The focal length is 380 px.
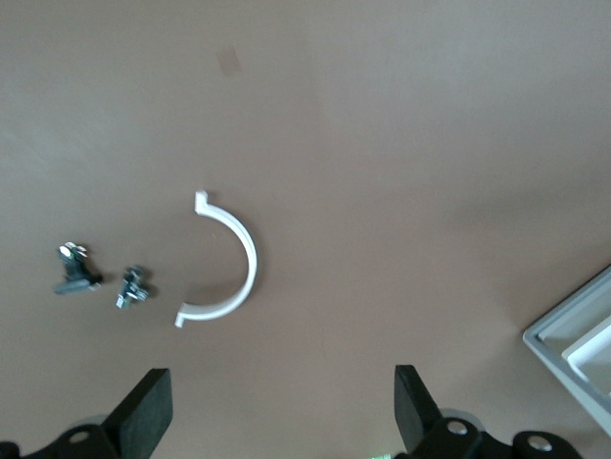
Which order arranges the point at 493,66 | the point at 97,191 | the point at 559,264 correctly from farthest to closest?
the point at 559,264 → the point at 97,191 → the point at 493,66

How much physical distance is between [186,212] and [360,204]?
235mm

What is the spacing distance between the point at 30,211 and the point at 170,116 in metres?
0.23

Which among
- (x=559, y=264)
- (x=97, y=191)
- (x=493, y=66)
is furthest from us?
(x=559, y=264)

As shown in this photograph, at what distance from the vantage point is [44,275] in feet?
1.75

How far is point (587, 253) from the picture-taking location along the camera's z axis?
0.54 meters

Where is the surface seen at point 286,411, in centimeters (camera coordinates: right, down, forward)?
(-3.0, 28.7, 59.6)

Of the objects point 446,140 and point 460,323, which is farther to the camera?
point 460,323

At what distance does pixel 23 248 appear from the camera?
522 mm

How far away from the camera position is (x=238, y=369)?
0.57 meters

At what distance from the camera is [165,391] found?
0.469 ft

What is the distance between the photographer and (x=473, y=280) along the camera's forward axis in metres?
0.54

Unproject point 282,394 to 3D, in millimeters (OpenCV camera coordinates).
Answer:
(-36, 257, 588)

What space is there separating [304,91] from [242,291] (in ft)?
0.91

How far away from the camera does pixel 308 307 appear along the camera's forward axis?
1.809 feet

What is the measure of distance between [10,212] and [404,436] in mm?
582

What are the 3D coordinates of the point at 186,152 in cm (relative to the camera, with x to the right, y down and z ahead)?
(-15.4, -10.0, 49.3)

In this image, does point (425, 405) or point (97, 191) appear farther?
point (97, 191)

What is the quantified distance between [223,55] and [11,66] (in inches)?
10.20

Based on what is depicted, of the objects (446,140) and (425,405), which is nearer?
(425,405)

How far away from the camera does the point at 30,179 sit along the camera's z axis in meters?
0.50

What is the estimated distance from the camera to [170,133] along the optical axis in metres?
0.49

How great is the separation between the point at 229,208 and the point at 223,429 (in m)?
0.36
